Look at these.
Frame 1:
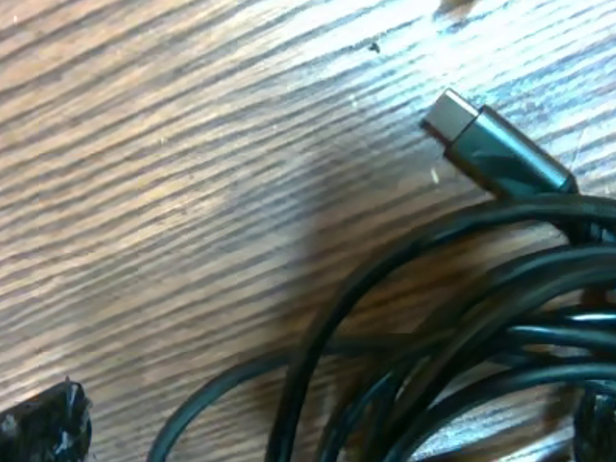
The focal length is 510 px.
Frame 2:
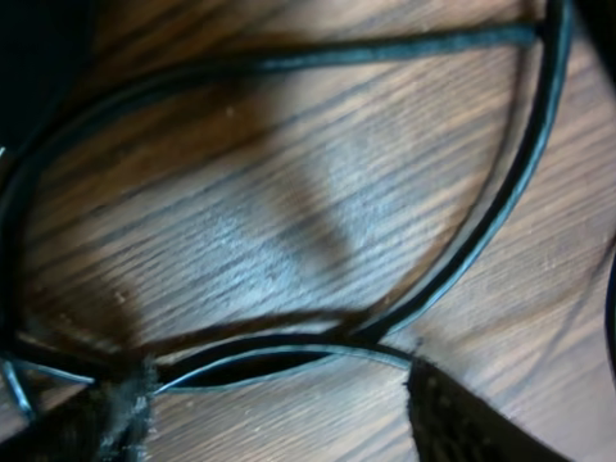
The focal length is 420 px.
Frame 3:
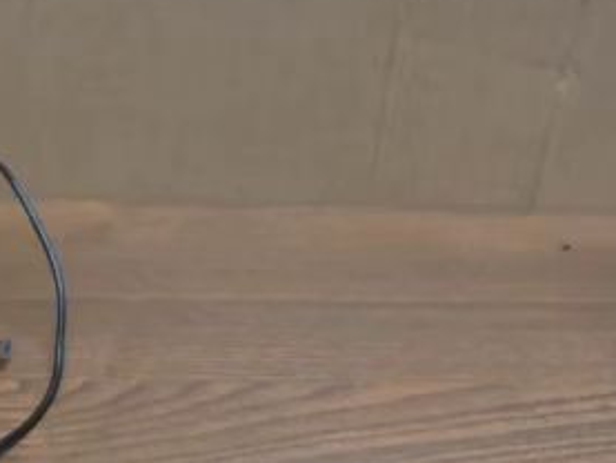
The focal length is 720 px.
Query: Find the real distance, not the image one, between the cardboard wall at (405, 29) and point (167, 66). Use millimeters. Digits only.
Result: 189
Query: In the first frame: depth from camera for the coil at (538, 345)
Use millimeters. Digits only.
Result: 101
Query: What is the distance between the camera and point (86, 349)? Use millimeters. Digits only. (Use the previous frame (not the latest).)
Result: 96
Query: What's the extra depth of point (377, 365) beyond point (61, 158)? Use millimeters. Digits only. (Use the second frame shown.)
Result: 57
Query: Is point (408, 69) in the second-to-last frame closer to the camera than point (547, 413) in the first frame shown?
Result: yes
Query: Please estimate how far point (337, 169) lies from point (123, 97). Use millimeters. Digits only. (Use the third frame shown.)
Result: 188
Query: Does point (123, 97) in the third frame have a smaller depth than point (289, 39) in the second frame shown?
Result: no
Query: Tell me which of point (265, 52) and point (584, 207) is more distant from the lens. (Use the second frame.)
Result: point (584, 207)
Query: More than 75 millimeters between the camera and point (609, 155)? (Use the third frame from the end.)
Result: yes
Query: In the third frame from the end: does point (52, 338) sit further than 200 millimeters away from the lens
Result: no
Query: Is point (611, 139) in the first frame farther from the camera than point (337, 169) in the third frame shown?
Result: no
